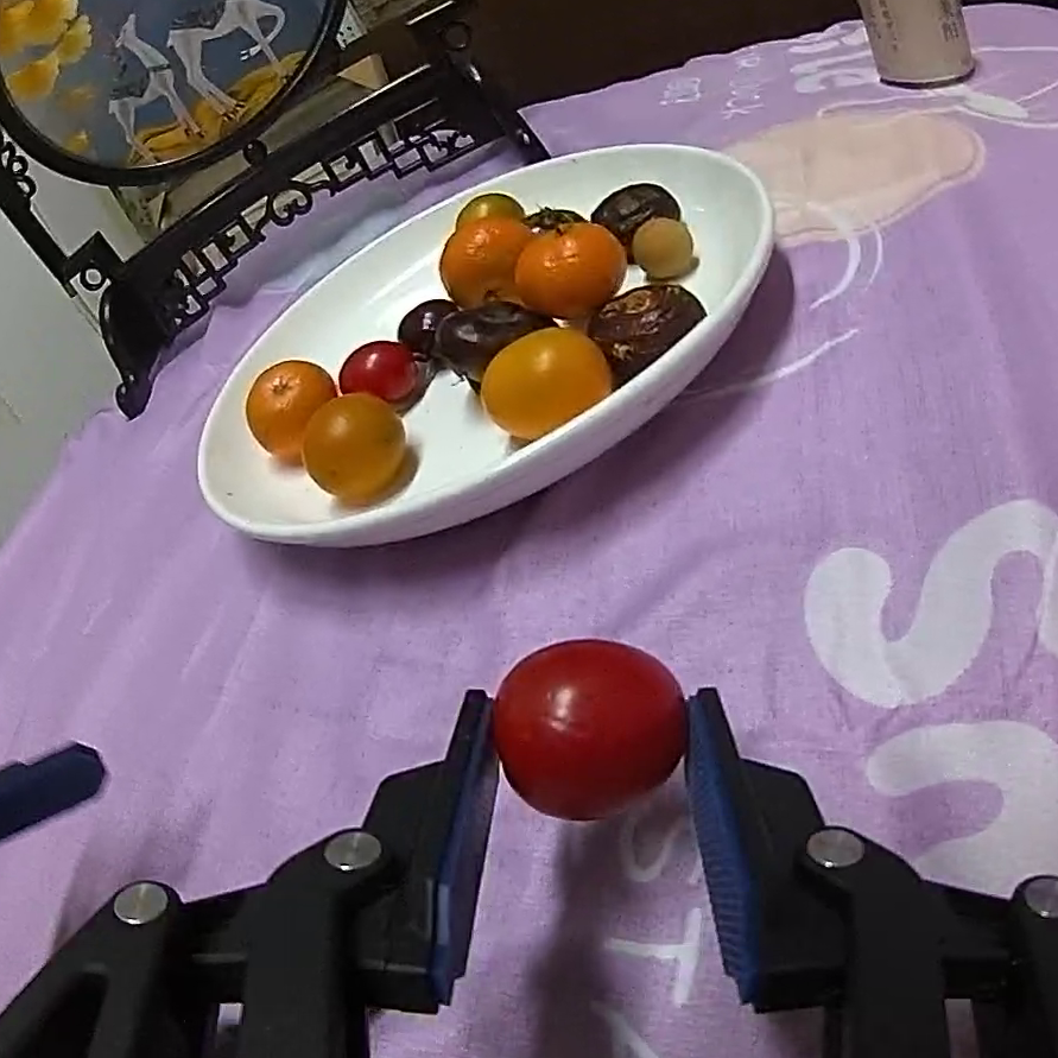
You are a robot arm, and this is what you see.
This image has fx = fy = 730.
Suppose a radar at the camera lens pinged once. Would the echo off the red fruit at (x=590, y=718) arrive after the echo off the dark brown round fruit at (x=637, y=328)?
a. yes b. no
b. no
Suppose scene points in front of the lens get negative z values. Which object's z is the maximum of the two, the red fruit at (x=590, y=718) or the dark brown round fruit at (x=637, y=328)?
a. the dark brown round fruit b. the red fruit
b. the red fruit
